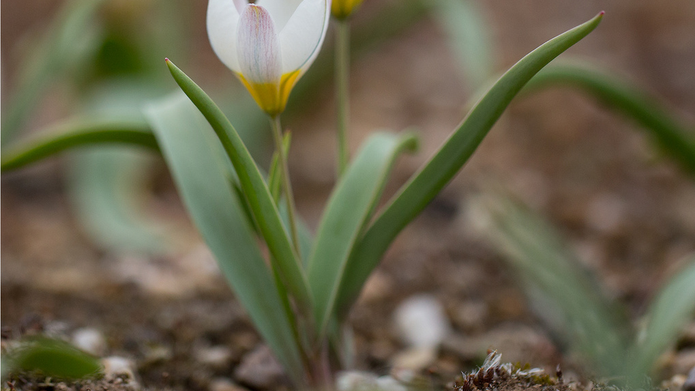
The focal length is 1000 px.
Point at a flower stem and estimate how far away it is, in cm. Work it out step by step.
Pixel: (343, 93)
Edges: (342, 175), (343, 21)
Apparent span = sqrt((343 - 342)^2 + (175 - 21)^2) = 154 px
Actual span: about 3.8 cm
Depth = focal length * actual span / apparent span = 1000 * 3.8 / 154 = 24.7 cm
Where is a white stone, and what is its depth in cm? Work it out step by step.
Pixel: (421, 322)
Edges: (402, 301), (441, 342)
Apparent span = sqrt((441 - 402)^2 + (342 - 301)^2) = 57 px
Actual span: about 1.8 cm
Depth = focal length * actual span / apparent span = 1000 * 1.8 / 57 = 31.6 cm
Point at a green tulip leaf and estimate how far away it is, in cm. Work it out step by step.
Pixel: (447, 160)
Edges: (337, 310), (601, 13)
Apparent span = sqrt((601 - 337)^2 + (310 - 13)^2) = 397 px
Actual span: about 9.1 cm
Depth = focal length * actual span / apparent span = 1000 * 9.1 / 397 = 22.9 cm
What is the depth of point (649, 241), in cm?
36.5
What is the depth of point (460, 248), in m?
0.37
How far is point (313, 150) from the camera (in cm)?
45.5
